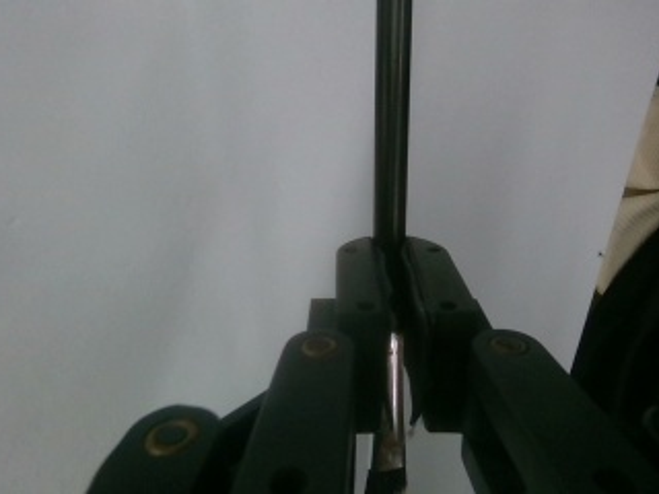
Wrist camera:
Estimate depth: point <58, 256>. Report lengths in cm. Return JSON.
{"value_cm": 16.0}
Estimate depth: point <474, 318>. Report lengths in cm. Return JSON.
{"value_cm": 7.4}
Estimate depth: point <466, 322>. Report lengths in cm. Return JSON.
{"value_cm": 7.4}
